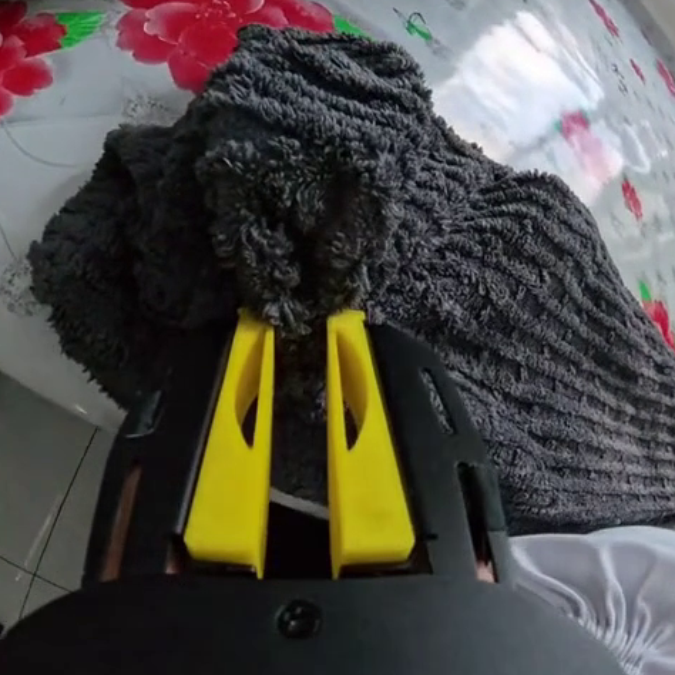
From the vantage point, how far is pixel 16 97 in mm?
185

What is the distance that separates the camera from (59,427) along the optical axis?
0.864 metres

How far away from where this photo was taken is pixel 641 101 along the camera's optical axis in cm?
76.4

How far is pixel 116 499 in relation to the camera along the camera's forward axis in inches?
2.58

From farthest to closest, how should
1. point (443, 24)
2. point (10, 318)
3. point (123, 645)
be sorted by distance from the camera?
point (443, 24) → point (10, 318) → point (123, 645)

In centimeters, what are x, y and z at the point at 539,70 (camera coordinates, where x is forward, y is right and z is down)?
(49.4, 32.2, -40.5)

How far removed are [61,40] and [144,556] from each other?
0.341 meters

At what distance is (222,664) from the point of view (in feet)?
0.138

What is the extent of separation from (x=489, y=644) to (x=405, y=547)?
0.023 m

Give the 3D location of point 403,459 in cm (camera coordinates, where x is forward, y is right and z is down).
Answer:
(8.0, 1.4, 2.5)

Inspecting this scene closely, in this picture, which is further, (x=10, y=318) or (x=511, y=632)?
(x=10, y=318)

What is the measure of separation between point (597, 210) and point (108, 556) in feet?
2.145

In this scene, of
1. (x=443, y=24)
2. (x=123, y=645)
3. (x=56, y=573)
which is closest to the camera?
(x=123, y=645)

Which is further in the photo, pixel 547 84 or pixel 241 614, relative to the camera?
pixel 547 84

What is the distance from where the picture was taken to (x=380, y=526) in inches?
2.67

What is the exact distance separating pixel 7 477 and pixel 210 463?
113.4cm

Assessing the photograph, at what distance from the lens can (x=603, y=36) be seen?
0.739 meters

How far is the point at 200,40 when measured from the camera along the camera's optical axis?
0.825 feet

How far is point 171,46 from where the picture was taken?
0.790 ft

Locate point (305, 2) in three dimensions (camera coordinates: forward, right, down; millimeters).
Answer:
(301, -25, -320)

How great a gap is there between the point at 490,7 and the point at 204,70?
1.660 feet
